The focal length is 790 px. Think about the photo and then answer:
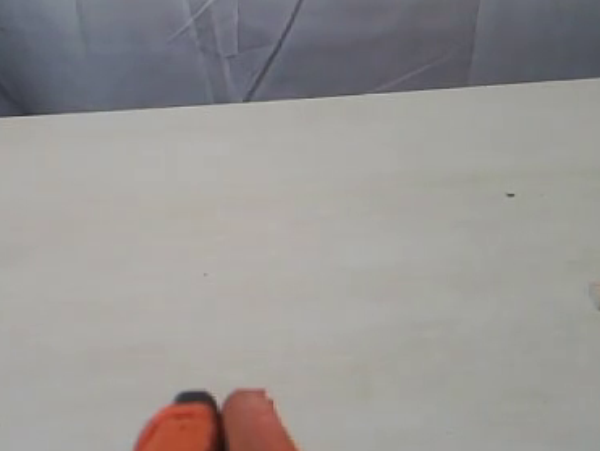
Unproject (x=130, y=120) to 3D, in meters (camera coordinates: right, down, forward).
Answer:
(-0.142, -0.089, 0.659)

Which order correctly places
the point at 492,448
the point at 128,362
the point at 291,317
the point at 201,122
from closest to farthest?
the point at 492,448
the point at 128,362
the point at 291,317
the point at 201,122

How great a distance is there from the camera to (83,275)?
1.517 ft

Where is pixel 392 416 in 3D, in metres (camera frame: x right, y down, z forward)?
(0.042, 0.089, 0.377)

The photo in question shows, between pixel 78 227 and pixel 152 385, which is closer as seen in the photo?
pixel 152 385

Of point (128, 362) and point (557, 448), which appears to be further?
point (128, 362)

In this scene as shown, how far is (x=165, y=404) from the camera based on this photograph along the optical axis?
37.2cm

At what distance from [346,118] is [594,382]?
334 mm

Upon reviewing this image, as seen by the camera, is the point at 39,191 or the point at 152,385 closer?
the point at 152,385

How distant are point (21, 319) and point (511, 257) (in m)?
0.292

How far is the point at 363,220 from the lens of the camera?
0.534 metres

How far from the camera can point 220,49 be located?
800mm

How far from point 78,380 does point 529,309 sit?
9.72 inches

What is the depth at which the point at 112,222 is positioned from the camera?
51.7 cm

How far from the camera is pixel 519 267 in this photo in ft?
1.616

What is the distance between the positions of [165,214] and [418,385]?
21.5cm

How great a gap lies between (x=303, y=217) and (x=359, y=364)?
5.87 inches

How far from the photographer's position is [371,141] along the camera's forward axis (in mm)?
641

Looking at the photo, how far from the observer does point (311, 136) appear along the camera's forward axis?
64.6cm

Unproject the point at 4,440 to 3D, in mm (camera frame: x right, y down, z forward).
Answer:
(-133, 97, 347)

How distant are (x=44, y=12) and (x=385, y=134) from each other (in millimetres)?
362

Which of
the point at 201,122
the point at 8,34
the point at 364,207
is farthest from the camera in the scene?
the point at 8,34

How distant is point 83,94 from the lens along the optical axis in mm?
816
